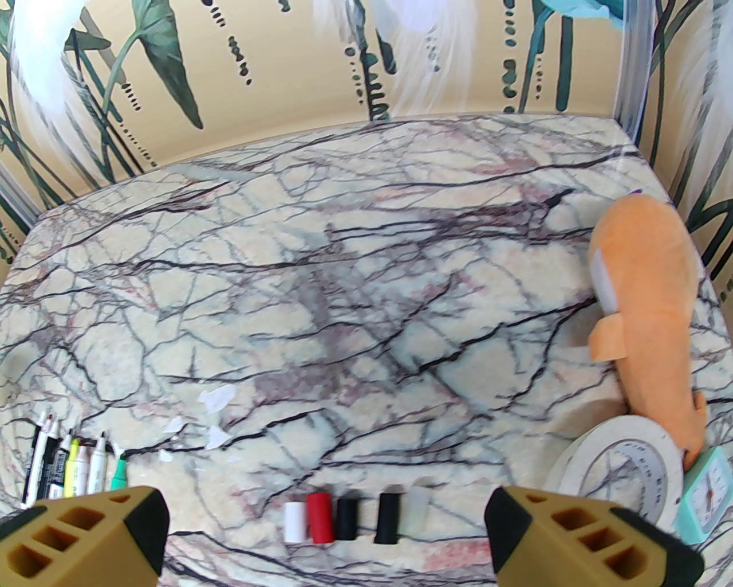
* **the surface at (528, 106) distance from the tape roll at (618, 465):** 0.480 metres.
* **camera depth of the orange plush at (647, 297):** 0.195 metres.
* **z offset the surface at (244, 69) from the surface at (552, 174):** 0.085 metres.
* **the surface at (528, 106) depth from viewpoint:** 0.452 metres.
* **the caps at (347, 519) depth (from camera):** 0.227 metres.
